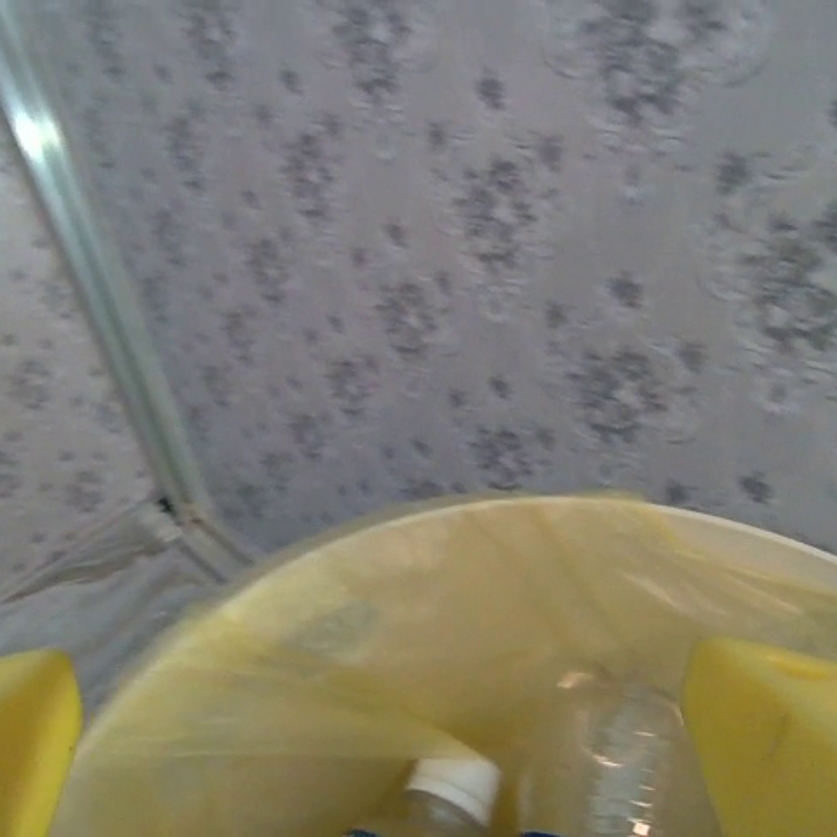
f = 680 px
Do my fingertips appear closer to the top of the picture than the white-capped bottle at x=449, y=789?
Yes.
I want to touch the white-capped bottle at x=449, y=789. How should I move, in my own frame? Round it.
0.03 m to the right, 0.16 m down, 0.10 m forward.
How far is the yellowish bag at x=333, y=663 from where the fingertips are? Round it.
0.14 m.
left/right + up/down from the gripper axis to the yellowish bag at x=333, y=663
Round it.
0.01 m to the left, 0.10 m down.
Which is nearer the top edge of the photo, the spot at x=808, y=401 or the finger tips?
The spot at x=808, y=401.
